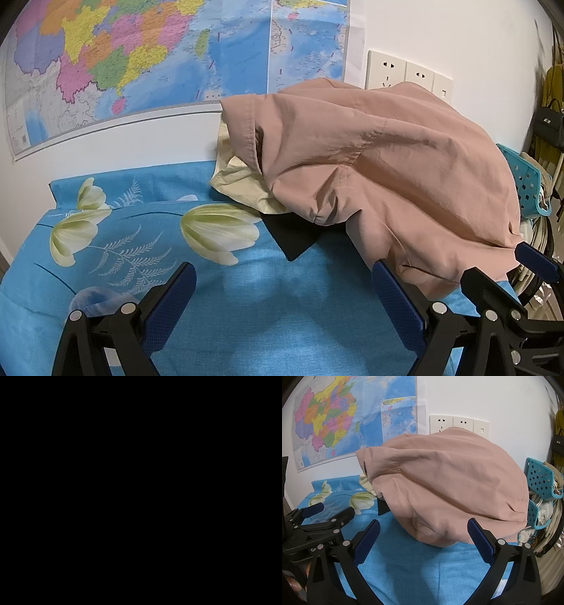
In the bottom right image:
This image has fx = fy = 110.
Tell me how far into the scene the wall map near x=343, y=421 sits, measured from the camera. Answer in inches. About 11.5 inches.
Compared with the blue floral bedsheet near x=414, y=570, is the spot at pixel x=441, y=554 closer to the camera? no
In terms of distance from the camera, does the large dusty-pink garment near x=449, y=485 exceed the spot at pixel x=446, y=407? no
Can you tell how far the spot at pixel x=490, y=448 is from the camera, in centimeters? About 19.5 centimeters from the camera.
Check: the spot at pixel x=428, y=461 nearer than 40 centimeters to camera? yes
